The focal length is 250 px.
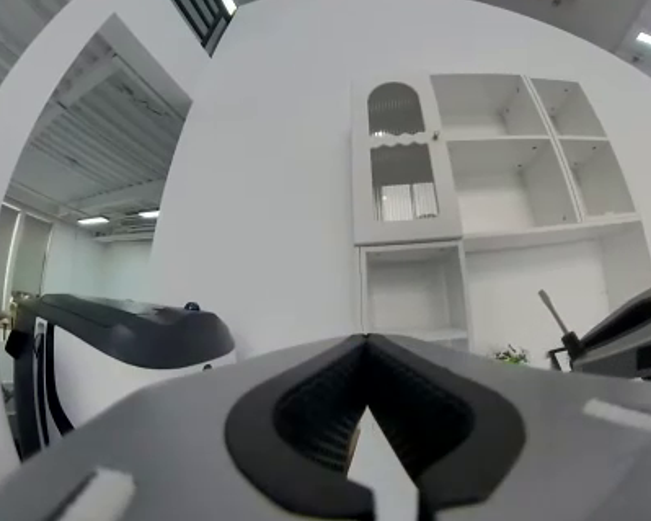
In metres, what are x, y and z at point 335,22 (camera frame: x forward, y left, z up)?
(1.210, 0.001, 1.602)

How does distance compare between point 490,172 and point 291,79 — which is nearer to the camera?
point 490,172

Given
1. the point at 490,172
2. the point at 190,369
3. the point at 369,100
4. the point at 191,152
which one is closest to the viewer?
the point at 190,369

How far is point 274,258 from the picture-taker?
1.007 metres

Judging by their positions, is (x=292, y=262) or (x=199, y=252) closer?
(x=292, y=262)

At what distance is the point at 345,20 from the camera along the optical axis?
1.190 meters

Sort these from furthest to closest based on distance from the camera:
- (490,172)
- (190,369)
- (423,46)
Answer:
(423,46) → (490,172) → (190,369)

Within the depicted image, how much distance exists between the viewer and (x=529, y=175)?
0.714 metres

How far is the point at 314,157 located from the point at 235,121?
591mm

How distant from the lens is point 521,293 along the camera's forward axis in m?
0.733

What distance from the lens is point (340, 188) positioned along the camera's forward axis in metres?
0.970

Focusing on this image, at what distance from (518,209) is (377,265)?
0.603 metres

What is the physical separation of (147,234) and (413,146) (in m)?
4.953

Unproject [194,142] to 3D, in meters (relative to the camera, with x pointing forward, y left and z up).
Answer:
(1.302, 0.796, 0.660)

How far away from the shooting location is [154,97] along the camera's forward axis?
133.7 cm

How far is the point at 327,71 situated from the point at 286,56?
0.377m

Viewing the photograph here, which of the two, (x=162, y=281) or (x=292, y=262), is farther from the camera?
(x=162, y=281)

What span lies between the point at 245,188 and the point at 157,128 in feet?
5.910

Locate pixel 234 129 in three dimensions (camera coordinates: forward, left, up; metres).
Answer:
(1.217, 0.524, 0.692)

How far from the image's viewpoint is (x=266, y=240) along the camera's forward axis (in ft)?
3.382

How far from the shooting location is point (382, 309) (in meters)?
0.871

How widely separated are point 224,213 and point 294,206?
36.0cm

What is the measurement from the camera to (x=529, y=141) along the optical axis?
0.582 m
